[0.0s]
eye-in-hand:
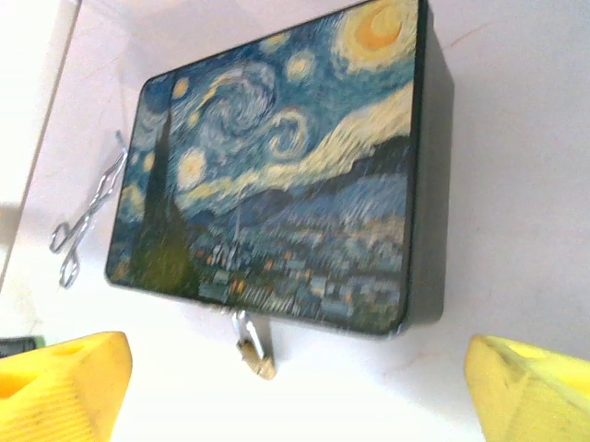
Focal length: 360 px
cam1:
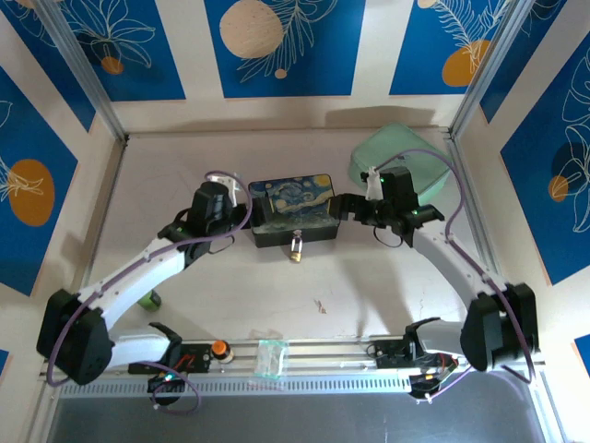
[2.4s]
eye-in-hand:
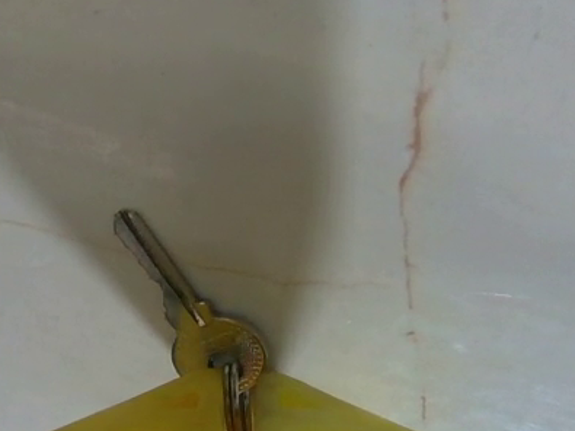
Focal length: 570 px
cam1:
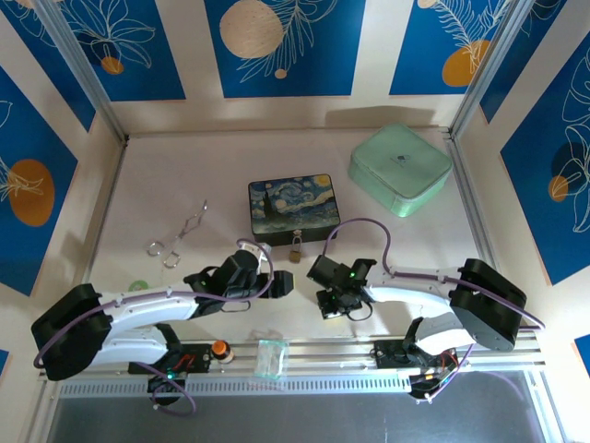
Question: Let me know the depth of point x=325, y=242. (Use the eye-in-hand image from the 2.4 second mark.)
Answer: 8cm

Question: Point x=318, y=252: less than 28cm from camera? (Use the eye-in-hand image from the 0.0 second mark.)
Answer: yes

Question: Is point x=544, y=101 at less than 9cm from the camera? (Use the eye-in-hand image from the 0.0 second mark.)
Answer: no

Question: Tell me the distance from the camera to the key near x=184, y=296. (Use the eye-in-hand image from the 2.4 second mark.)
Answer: 9cm

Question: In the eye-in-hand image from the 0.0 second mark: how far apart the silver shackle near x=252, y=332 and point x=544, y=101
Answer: 25cm

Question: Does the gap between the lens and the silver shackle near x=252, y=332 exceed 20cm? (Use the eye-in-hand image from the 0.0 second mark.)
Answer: yes

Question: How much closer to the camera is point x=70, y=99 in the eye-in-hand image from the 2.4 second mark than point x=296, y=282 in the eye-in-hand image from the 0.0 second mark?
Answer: 11cm

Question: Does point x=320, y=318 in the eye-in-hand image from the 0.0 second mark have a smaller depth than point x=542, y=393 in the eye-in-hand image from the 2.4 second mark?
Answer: no

